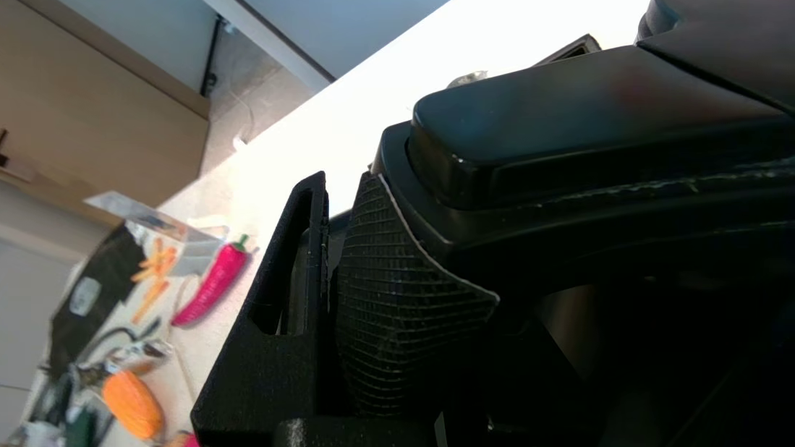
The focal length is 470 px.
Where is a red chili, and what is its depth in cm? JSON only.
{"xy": [231, 258], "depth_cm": 56.9}
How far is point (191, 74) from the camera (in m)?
3.46
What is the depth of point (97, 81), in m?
2.68
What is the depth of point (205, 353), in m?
0.56
